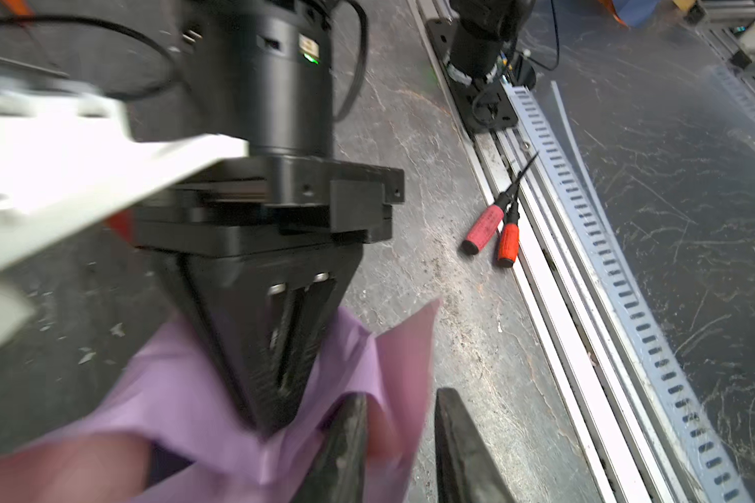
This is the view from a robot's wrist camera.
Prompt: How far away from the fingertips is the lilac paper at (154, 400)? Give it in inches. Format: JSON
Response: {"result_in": 3.1}

